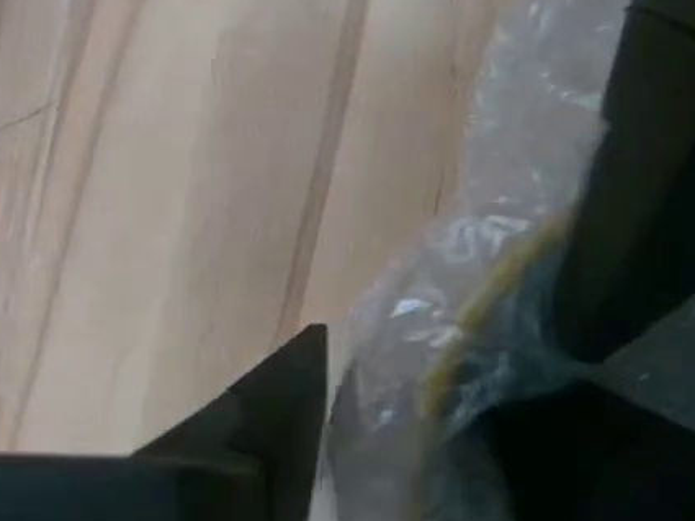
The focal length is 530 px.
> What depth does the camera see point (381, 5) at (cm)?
Approx. 16.8 centimeters
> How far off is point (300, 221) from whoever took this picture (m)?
Approx. 0.174 meters
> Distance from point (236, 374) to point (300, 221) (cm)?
Approx. 5.5 centimeters
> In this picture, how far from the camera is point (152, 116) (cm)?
Approx. 16.9 centimeters
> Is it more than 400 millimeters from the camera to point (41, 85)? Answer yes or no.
No
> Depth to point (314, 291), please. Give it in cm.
Approx. 17.6 centimeters
